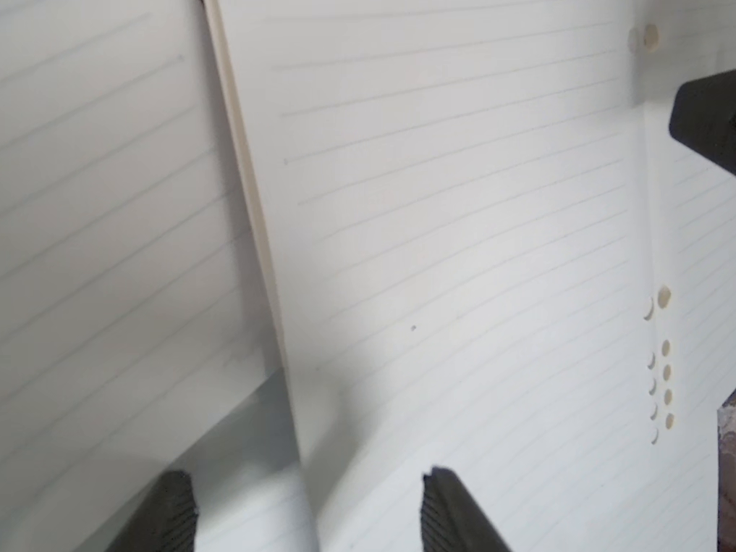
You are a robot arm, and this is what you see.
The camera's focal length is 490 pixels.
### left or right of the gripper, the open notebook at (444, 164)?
Right.

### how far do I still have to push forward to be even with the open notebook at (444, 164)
Approx. 52 millimetres.

